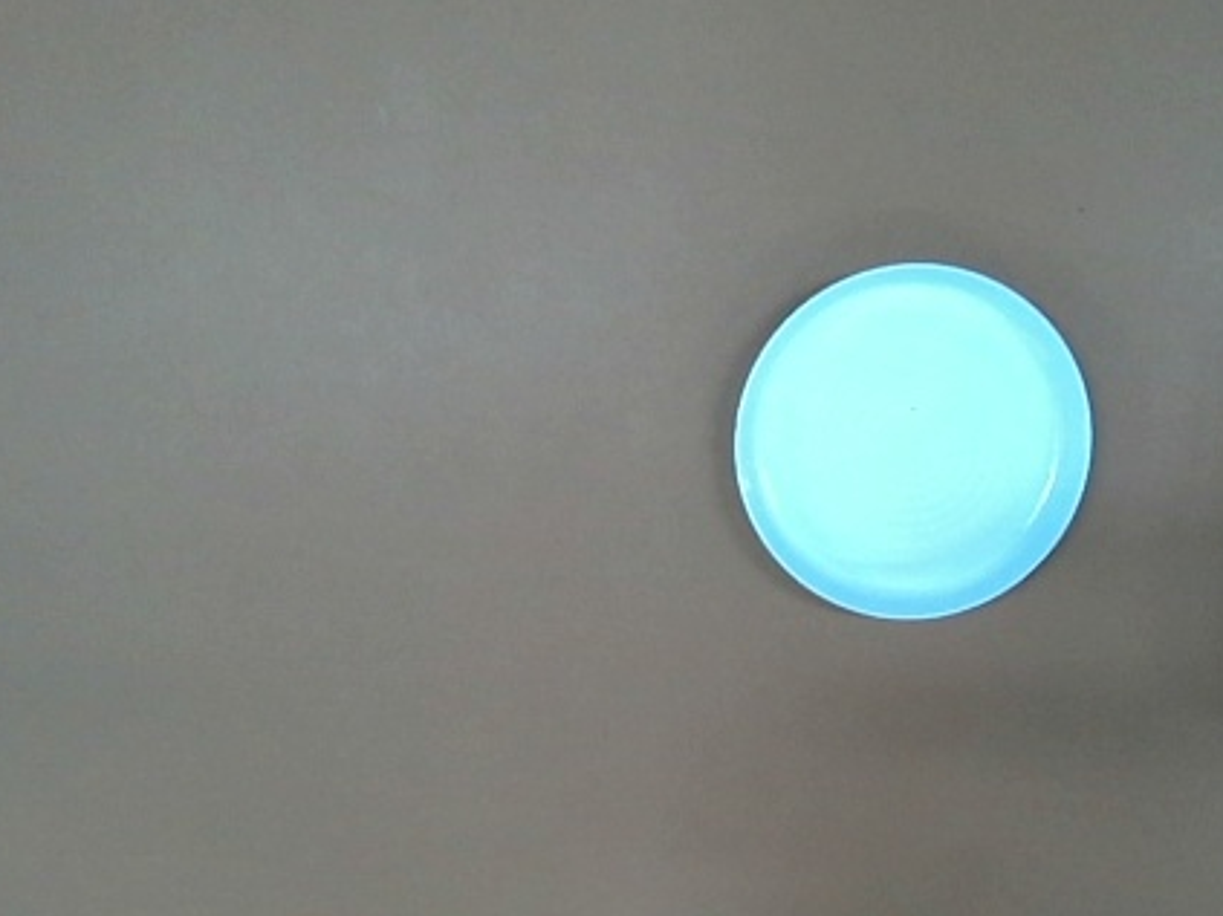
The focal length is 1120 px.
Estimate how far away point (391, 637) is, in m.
0.640
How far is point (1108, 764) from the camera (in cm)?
63.0
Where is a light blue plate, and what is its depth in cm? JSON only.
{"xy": [912, 429], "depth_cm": 59.4}
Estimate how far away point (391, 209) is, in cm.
59.3
